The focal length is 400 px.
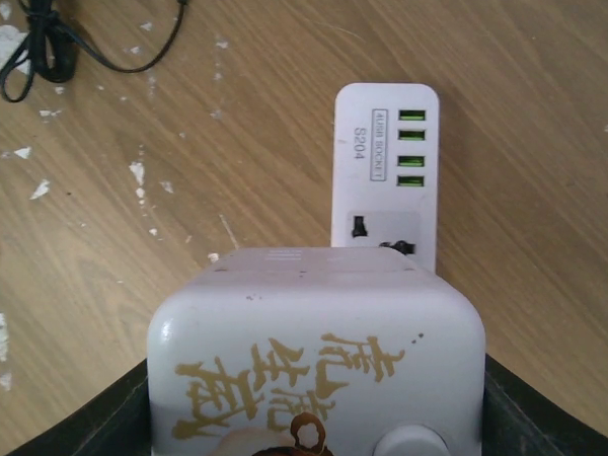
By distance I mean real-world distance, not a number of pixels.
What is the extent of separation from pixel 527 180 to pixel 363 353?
0.616 feet

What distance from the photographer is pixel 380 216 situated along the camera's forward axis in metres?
0.18

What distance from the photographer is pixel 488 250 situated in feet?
0.69

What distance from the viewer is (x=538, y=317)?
206 millimetres

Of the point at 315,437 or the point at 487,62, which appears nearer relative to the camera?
the point at 315,437

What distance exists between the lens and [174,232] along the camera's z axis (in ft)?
0.73

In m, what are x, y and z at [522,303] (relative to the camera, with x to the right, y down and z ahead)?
(0.116, 0.040, 0.207)

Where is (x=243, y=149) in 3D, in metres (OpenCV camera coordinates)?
(-0.033, -0.044, 0.221)

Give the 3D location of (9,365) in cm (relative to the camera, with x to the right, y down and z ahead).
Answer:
(-17.0, 7.9, 23.1)

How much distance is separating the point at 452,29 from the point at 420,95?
0.06 m

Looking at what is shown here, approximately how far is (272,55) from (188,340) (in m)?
0.19

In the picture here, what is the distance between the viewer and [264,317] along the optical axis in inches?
2.46

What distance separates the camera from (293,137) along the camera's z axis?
21.8cm

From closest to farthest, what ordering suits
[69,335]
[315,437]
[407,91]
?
[315,437]
[407,91]
[69,335]

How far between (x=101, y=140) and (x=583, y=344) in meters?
0.29

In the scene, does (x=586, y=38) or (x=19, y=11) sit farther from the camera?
(x=19, y=11)

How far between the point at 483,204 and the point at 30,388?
0.904ft

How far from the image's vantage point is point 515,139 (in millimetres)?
208

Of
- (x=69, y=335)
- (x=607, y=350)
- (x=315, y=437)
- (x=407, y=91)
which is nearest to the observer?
(x=315, y=437)

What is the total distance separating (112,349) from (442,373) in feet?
0.70

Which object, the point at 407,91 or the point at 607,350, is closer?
the point at 407,91

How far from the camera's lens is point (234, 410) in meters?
0.06

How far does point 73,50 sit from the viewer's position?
9.00 inches
